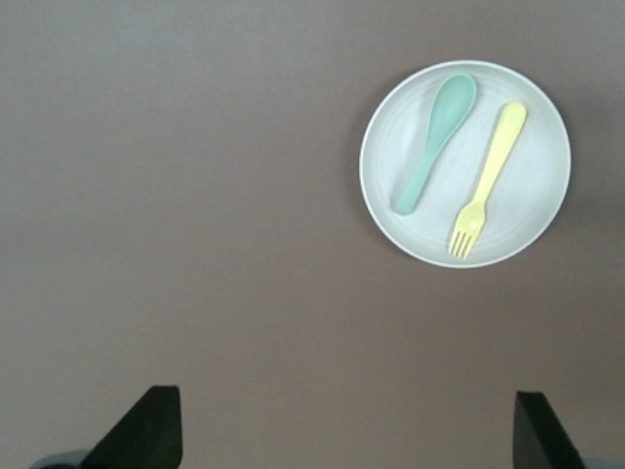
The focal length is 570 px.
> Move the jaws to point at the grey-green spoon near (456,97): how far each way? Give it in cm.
right by 7.7 centimetres, up by 13.4 centimetres
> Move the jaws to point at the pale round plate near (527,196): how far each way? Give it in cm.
right by 15.1 centimetres, up by 4.0 centimetres
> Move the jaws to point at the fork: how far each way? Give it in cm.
right by 9.7 centimetres, up by 2.0 centimetres
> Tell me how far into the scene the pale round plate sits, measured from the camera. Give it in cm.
55.9 centimetres
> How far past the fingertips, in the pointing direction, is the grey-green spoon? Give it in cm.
37.8 centimetres
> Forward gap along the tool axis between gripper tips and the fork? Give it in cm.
40.2 centimetres
